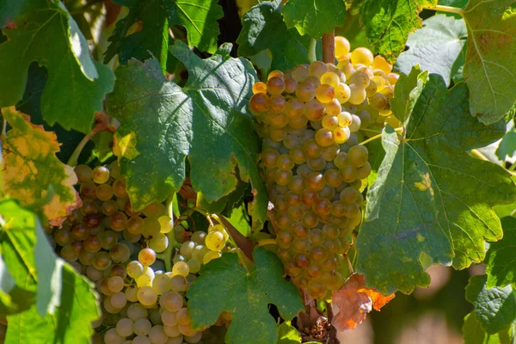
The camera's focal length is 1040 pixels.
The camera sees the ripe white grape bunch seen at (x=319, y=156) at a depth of 78 centimetres.
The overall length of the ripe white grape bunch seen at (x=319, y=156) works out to 19 centimetres.
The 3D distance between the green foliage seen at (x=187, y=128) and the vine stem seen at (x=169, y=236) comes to 9 centimetres.
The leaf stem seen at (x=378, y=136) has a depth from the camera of 80 centimetres.
